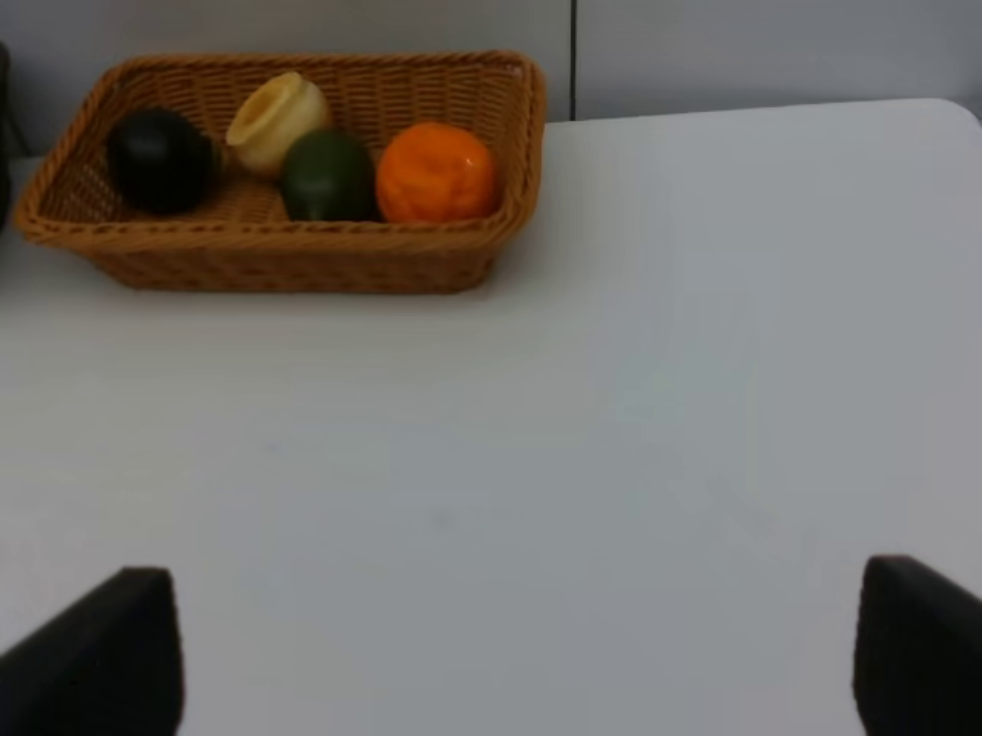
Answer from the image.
> Give me the depth of the tan basket. In cm, please. Answer in a sentence.
Relative to the camera, the tan basket sits at a depth of 49.9 centimetres.
> Checking: how far is the green fruit at (329, 172) from my camera right now? In cm, please. Answer in a sentence.
From the viewpoint of this photo, the green fruit at (329, 172) is 54.3 centimetres away.
> If you measured the tan basket with a tape, what would you get along its longest side? In cm, please. Answer in a sentence.
The span of the tan basket along its longest direction is 29.5 centimetres.
